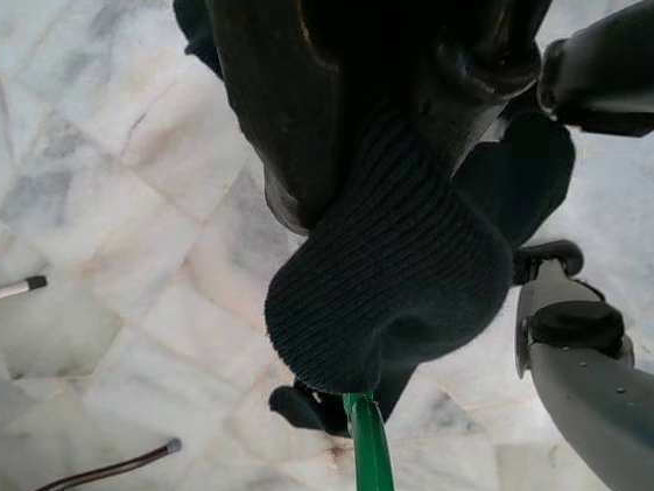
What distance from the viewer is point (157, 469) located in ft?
3.279

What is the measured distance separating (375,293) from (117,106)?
0.889m

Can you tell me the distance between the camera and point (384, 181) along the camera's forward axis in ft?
0.197

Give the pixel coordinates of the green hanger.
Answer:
[370,467]

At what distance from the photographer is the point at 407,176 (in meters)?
0.060

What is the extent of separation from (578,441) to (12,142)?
3.319 ft

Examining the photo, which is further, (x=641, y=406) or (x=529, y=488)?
(x=529, y=488)

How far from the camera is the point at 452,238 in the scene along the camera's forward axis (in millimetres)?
61

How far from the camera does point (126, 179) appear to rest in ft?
2.802

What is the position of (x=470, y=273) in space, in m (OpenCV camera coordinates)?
(0.020, 0.004, 0.063)

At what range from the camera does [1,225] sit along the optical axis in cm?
92.1

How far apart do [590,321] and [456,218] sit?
0.381m

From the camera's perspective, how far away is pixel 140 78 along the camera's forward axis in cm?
80.9

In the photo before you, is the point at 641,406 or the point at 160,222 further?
the point at 160,222

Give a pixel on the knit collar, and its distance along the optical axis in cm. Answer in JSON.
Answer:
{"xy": [389, 280], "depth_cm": 6.3}

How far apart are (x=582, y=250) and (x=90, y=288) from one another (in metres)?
0.908

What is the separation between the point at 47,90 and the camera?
841mm

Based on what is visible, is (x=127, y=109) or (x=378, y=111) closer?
(x=378, y=111)

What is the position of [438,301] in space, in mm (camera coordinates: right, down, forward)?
(16, 8, 66)
